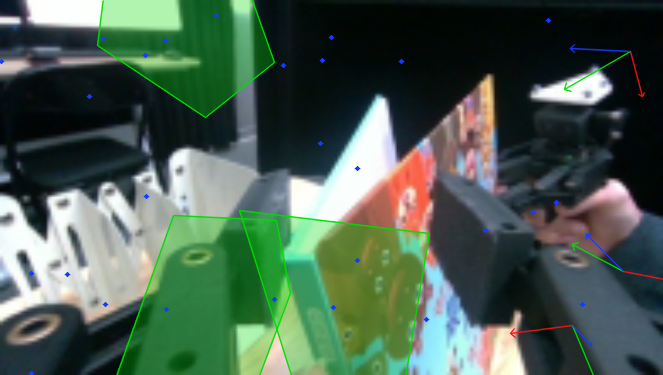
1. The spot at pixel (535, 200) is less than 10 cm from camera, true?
no
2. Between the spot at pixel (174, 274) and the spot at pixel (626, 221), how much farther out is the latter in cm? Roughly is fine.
Roughly 25 cm farther from the camera.
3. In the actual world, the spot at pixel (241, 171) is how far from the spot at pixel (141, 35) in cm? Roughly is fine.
Just about 180 cm.
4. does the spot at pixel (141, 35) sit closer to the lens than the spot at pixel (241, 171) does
no
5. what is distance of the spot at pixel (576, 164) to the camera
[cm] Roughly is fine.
Around 29 cm.
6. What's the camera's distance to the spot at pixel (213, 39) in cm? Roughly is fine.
It's roughly 213 cm from the lens.
